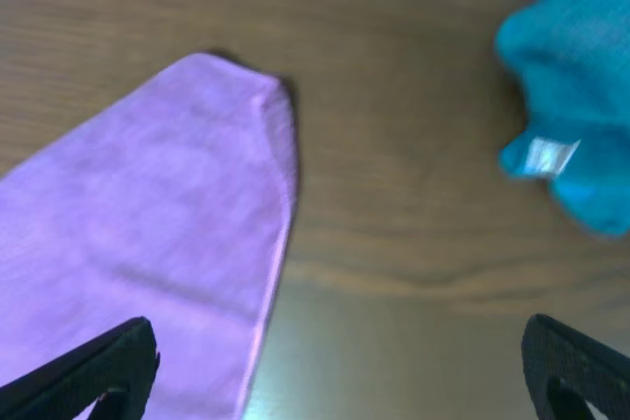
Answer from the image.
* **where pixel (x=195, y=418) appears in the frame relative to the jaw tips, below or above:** below
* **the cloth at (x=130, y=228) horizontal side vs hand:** left
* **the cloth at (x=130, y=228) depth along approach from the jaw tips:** 16.4 cm
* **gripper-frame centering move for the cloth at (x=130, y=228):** 14.5 cm left, 5.2 cm down
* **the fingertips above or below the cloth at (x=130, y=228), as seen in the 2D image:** below
